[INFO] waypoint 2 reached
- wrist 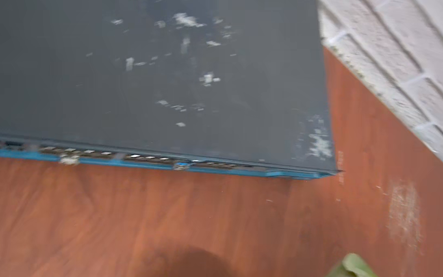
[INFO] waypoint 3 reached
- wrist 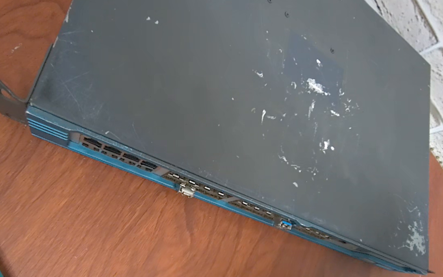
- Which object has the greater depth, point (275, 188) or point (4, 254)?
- Point (275, 188) is the farther one.
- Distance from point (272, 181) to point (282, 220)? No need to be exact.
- Somewhere around 0.04 m.
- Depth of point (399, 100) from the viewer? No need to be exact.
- The depth is 0.38 m.
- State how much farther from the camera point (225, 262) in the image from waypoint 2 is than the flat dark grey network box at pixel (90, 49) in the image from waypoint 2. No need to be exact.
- Approximately 0.06 m.
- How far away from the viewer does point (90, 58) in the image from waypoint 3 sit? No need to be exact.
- That's 0.19 m.
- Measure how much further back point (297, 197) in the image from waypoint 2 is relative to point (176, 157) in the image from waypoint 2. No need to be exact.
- by 0.13 m
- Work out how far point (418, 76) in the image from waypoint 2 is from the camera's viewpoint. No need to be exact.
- The camera is 0.57 m from point (418, 76) in the image from waypoint 2.
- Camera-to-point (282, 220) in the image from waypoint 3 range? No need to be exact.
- I'd estimate 0.25 m.
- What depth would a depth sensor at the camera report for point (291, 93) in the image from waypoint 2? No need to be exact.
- Somewhere near 0.36 m.
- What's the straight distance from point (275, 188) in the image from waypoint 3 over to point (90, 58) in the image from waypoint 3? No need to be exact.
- Straight line: 0.17 m.
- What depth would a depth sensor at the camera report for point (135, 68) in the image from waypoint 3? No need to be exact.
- Close to 0.20 m.
